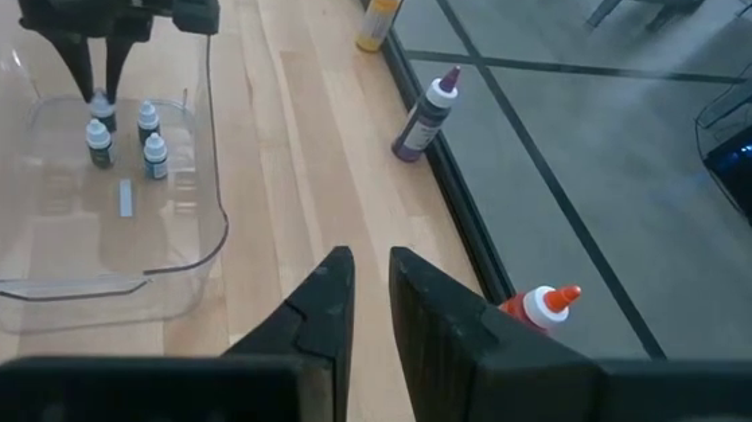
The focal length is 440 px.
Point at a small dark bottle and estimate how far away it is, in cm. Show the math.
Location: (98, 139)
Opposite edges: (93, 118), (106, 168)
Apparent size = sqrt((106 - 93)^2 + (168 - 118)^2) = 52 px
Actual size ≈ 4.6 cm
Distance = focal length * actual size / apparent size = 440 * 4.6 / 52 = 38.9 cm
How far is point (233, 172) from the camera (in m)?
0.422
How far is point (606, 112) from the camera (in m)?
2.277
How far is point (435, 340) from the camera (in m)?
0.074
